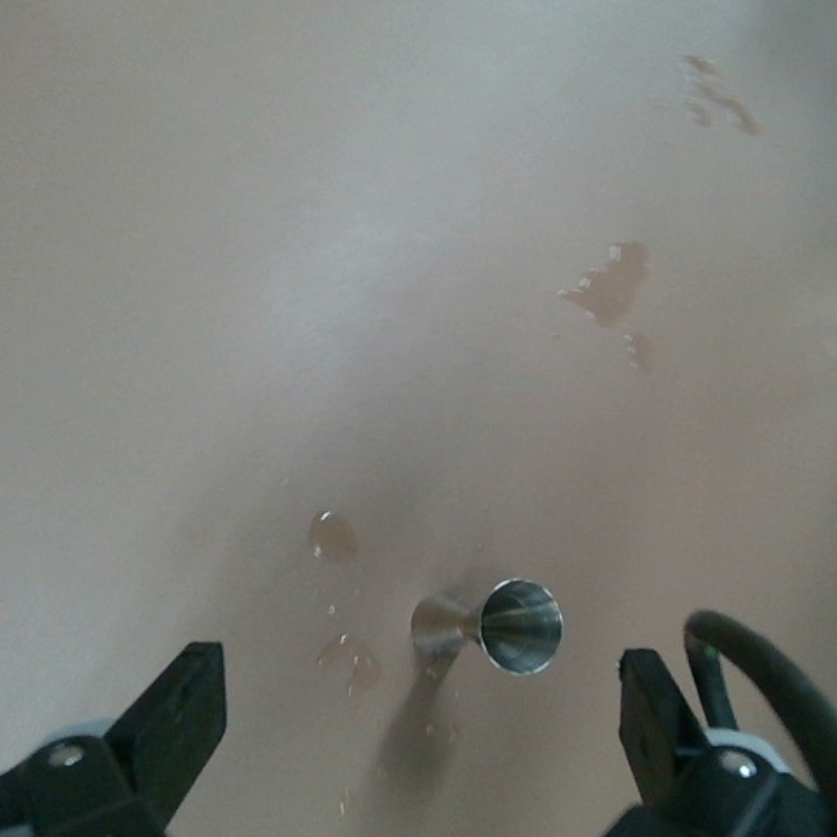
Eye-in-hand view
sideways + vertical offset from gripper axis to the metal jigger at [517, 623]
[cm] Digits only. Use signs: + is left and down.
-3.8, 6.2
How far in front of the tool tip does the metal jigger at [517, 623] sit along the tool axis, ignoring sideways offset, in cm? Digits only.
19.5
